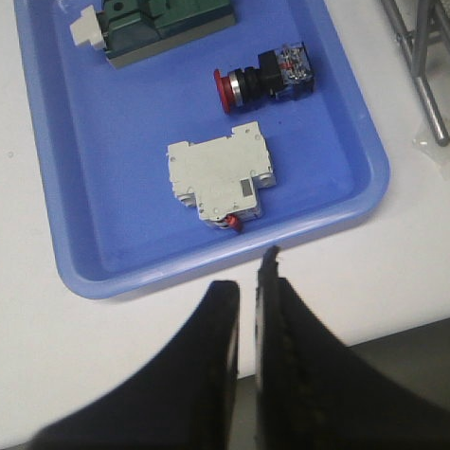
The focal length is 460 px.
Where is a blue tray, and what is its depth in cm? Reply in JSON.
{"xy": [107, 122], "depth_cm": 41.7}
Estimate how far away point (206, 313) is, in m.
0.099
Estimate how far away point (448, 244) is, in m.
0.343
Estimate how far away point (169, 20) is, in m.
0.399
